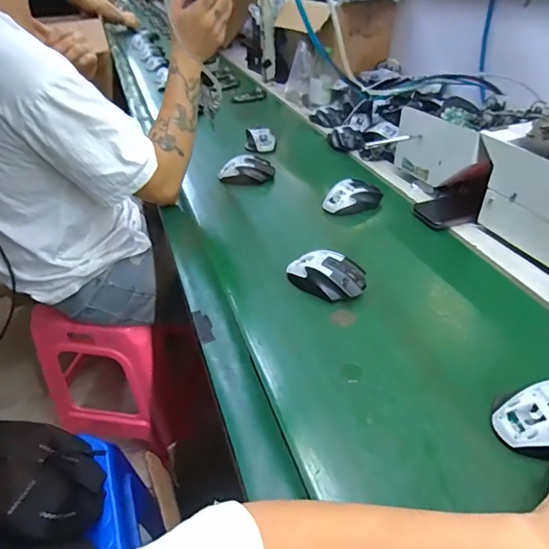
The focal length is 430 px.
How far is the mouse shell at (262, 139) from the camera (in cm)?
104.9
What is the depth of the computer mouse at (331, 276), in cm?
62.3
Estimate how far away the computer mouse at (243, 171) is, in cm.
91.2
